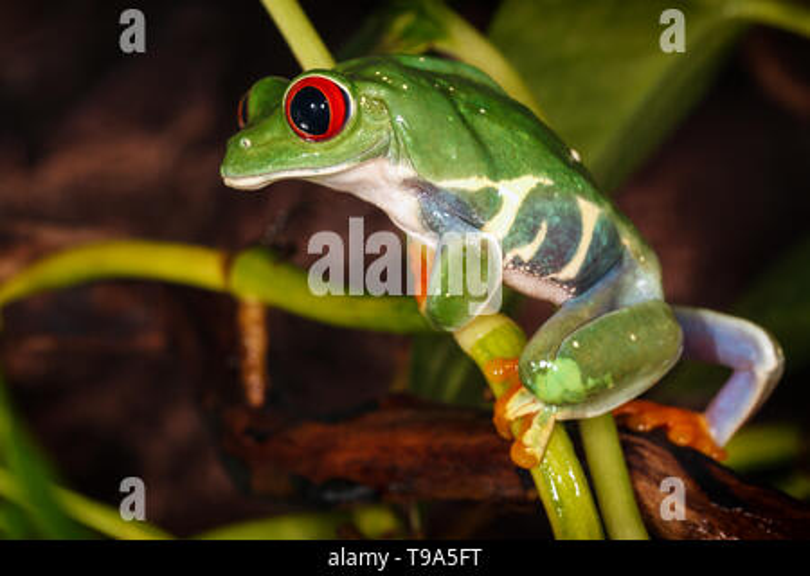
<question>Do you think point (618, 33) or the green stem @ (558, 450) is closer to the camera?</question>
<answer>the green stem @ (558, 450)</answer>
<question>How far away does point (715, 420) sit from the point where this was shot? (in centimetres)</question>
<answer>18.7 centimetres</answer>
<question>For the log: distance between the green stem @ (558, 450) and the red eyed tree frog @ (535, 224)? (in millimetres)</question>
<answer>29 millimetres</answer>
